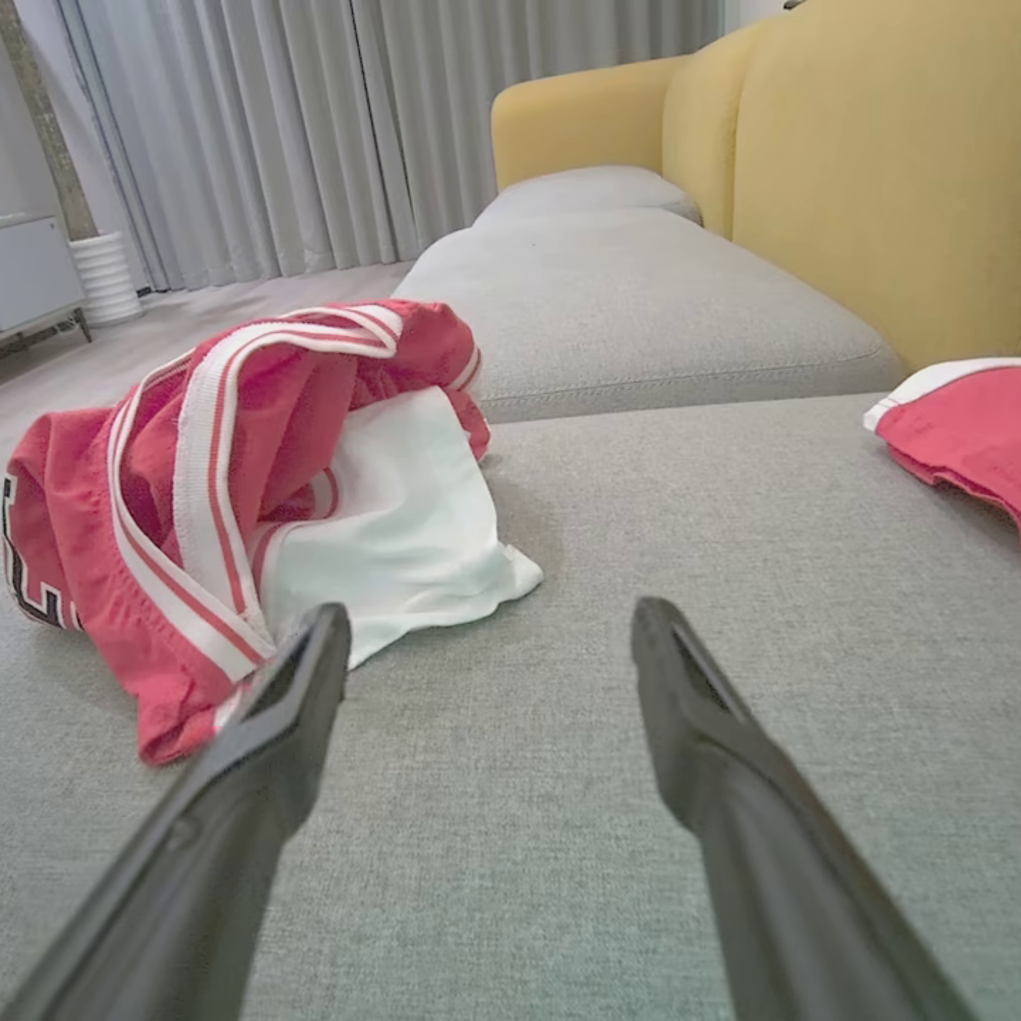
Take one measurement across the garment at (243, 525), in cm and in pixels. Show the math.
Physical size ≈ 19.7 cm
Opposite edges: (39, 620), (481, 416)
Size in the image = √((481 − 39)² + (620 − 416)²) = 487 px
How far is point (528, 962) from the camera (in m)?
0.161
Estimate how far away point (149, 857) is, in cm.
6.6
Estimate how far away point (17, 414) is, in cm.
206.4
